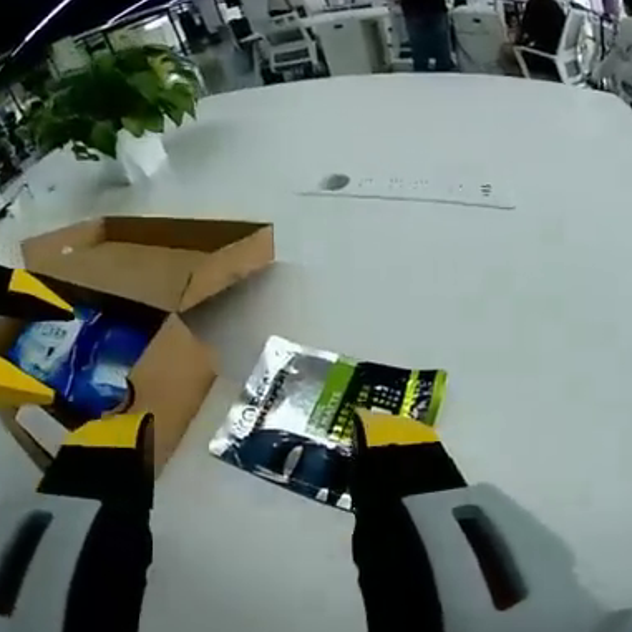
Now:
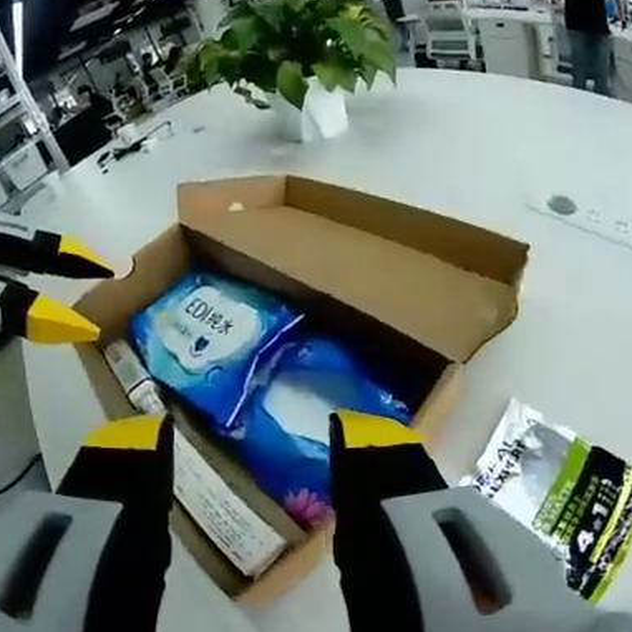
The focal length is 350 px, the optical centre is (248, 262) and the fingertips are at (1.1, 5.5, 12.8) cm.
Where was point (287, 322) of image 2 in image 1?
[92, 319]
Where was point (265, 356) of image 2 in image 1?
[84, 345]
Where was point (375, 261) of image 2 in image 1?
[164, 266]
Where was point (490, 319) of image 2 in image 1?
[217, 279]
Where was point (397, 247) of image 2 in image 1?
[181, 252]
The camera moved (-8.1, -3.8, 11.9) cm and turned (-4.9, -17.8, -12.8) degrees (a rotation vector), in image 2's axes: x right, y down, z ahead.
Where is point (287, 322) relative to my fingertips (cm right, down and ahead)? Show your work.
Match in image 1: (92, 319)
Lens distortion: too large to triangulate
Estimated depth ≈ 23.8 cm
Right of the camera = (x - centre x) * depth / focal length = (287 - 248) * 23.8 / 350 = 2.7 cm
Down from the camera = (y - centre y) * depth / focal length = (322 - 262) * 23.8 / 350 = 4.1 cm
Offset = (right, down, depth) - fingertips = (2.7, 4.1, 23.8) - (1.1, 5.5, 12.8) = (1.6, -1.4, 11.0) cm
Is that point where the fingertips would close? no
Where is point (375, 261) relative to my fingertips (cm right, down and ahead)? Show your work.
Match in image 1: (164, 266)
Lens distortion: too large to triangulate
Estimated depth ≈ 27.2 cm
Right of the camera ≈ 10.4 cm
Down from the camera ≈ -0.1 cm
Offset = (right, down, depth) - fingertips = (10.4, -0.1, 27.2) - (1.1, 5.5, 12.8) = (9.3, -5.6, 14.4) cm
Is that point where the fingertips would close? no
